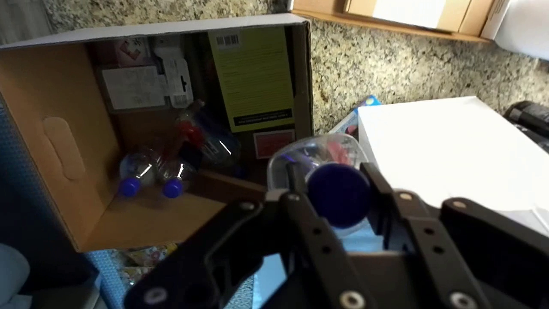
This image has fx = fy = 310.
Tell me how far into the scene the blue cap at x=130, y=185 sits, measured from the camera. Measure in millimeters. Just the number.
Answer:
540
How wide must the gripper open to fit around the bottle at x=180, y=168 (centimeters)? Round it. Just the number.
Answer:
6
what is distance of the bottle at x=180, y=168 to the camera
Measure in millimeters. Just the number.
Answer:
587
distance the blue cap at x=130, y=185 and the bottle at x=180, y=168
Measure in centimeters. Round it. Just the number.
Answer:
9
